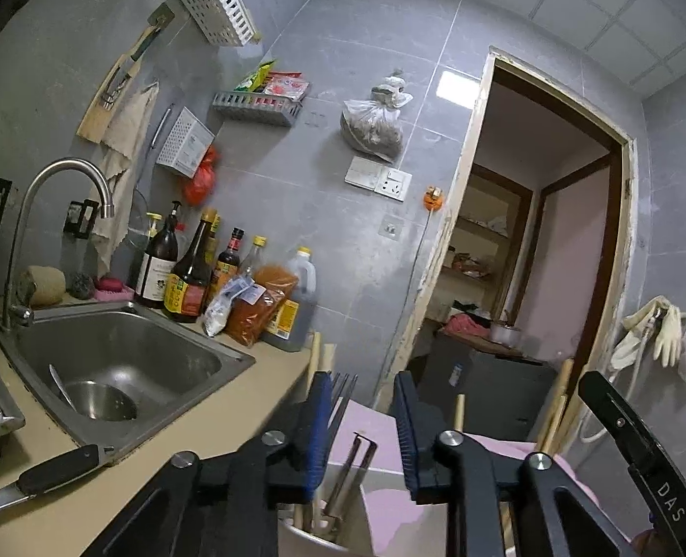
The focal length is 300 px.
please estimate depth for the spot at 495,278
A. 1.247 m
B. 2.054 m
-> B.
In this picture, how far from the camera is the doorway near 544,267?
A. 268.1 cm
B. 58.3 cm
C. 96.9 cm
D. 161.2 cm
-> D.
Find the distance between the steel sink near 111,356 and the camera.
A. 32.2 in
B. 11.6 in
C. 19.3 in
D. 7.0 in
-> C.
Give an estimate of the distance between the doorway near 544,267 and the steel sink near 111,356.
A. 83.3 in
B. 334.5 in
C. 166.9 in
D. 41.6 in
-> A.
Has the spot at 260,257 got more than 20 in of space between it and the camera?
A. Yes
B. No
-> A.
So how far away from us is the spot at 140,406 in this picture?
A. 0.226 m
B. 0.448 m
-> B.
